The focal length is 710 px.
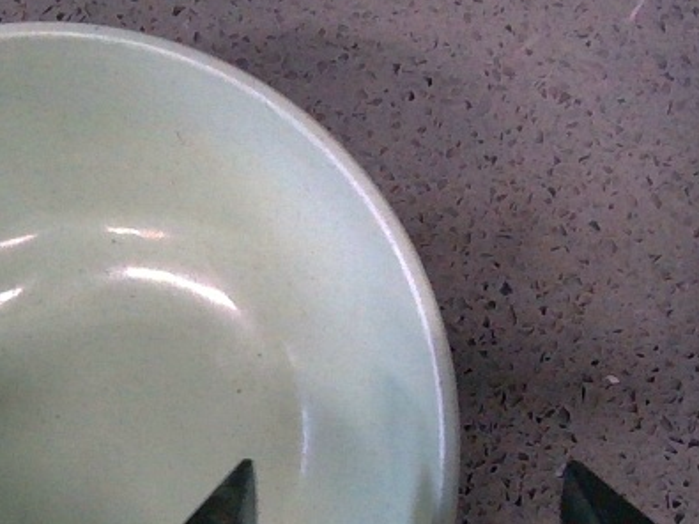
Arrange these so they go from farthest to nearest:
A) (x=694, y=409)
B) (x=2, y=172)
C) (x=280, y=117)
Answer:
(x=694, y=409) > (x=2, y=172) > (x=280, y=117)

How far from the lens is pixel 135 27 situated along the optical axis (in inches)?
6.92

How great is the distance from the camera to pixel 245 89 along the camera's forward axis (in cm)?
10.8

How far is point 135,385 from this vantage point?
151 millimetres

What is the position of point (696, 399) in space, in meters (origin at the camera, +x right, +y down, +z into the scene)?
(0.075, 0.030, 0.151)

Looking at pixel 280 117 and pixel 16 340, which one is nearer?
pixel 280 117

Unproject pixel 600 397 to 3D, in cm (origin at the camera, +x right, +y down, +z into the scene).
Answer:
(5.4, 2.9, 15.1)

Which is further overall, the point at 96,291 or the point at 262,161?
the point at 96,291

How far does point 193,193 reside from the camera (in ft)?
0.446

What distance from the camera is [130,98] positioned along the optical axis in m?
0.117

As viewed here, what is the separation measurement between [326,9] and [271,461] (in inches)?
4.27

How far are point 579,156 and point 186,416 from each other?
0.107m

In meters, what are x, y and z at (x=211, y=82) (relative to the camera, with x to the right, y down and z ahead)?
(-0.021, -0.027, 0.110)

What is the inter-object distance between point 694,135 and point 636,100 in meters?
0.016

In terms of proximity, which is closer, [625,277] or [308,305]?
[308,305]

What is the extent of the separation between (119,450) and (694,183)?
142mm

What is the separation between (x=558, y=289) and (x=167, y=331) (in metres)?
0.087

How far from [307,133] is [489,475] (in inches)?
3.32

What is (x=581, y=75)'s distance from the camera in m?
0.172

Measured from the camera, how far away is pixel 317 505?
13.9 centimetres

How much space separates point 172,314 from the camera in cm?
15.3

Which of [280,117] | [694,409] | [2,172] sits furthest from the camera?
[694,409]

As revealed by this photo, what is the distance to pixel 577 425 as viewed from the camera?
0.150m
